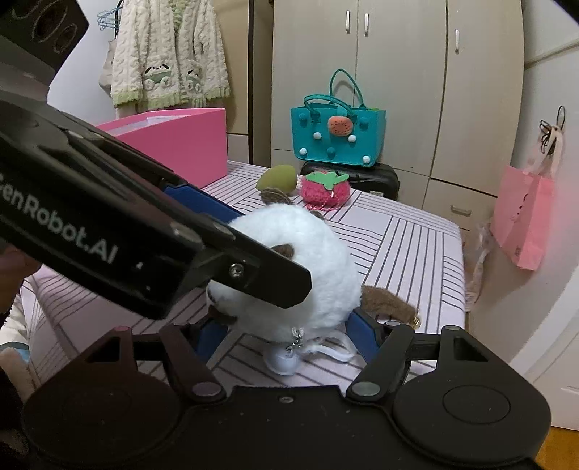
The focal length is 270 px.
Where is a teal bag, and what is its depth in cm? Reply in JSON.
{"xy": [332, 131], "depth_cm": 79.0}
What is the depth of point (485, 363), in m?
0.059
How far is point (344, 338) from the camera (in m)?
0.162
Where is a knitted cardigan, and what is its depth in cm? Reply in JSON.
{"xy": [169, 58], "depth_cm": 78.7}
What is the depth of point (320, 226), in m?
0.130
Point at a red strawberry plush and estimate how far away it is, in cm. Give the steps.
Location: (324, 191)
Opposite edges: (301, 190), (349, 191)
Apparent size = √((349 − 301)² + (191 − 190)²) = 48 px
Actual size ≈ 6.0 cm
Distance = focal length × actual size ÷ apparent size = 270 × 6.0 ÷ 48 = 33.8 cm
